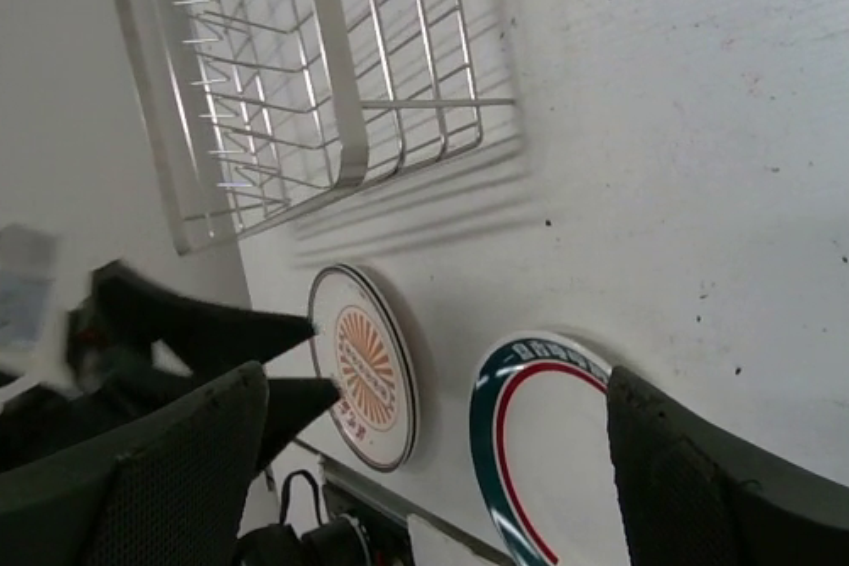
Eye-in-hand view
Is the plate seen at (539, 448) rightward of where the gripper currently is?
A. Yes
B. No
A. Yes

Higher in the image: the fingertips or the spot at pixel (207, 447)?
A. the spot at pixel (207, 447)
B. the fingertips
B. the fingertips

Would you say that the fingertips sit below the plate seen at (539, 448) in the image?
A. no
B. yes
A. no

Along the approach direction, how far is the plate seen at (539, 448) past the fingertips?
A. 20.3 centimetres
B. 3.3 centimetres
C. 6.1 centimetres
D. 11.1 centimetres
D. 11.1 centimetres

